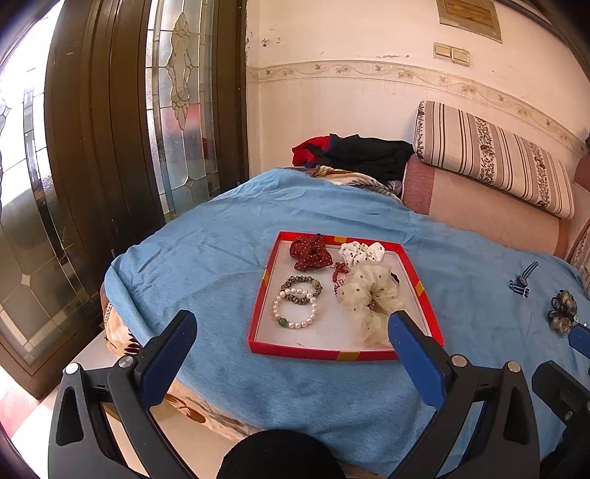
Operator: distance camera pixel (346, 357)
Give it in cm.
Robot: approximately 25.2 centimeters
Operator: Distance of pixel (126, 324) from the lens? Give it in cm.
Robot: approximately 31.5 centimeters
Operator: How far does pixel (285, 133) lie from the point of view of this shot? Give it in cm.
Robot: approximately 114.3 centimeters
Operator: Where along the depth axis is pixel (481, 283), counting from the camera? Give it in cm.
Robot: approximately 38.3 centimeters
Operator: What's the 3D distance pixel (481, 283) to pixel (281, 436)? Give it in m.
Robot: approximately 0.506 meters
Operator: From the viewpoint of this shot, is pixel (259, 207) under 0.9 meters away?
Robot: yes
